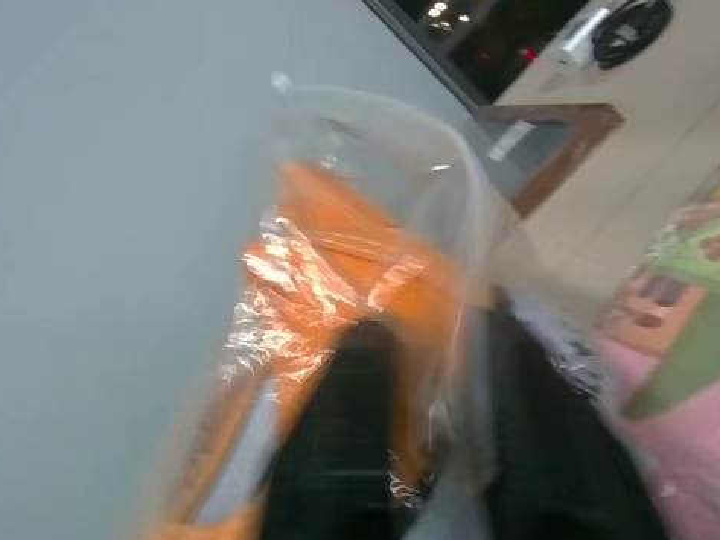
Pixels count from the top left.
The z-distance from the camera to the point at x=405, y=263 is 12.3 centimeters.
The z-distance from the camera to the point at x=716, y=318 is 12.0 centimeters.
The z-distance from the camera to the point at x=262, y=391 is 12.6 centimeters.
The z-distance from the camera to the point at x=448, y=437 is 8.9 centimeters.
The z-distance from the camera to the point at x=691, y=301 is 12.7 centimeters.
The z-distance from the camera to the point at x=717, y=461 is 10.5 centimeters.
